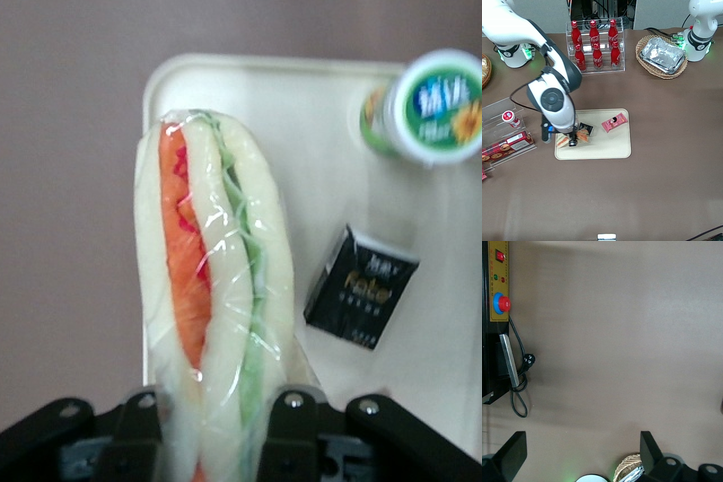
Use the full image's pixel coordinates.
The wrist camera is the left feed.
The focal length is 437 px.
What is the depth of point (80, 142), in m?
0.303
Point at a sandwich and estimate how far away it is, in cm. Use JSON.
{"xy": [213, 281], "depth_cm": 13.5}
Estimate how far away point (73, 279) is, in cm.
31.8
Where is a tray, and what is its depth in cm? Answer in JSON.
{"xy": [458, 315], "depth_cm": 32.5}
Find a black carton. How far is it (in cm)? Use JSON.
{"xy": [360, 287], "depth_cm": 29.1}
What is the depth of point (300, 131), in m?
0.302
